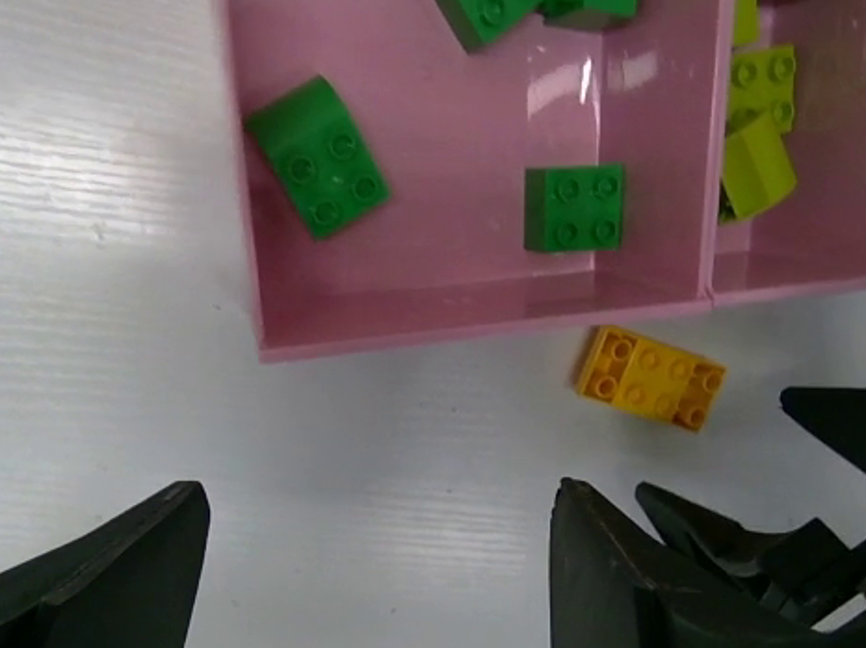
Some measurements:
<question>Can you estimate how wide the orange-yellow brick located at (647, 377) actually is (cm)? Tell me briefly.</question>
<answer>It's about 3.1 cm across.</answer>
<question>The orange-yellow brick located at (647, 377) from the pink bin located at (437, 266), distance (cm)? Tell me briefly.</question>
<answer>Straight line: 10.2 cm.</answer>
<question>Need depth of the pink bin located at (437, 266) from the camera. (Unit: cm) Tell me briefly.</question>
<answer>Around 29.0 cm.</answer>
